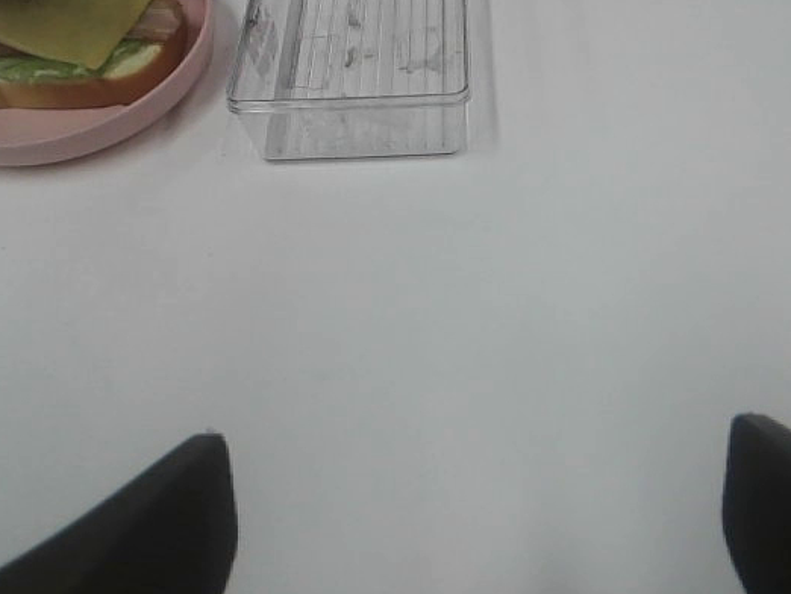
**Question:** Distance, please: fingertips to the plate. Use centimeters.
**Answer:** 39.0 centimeters

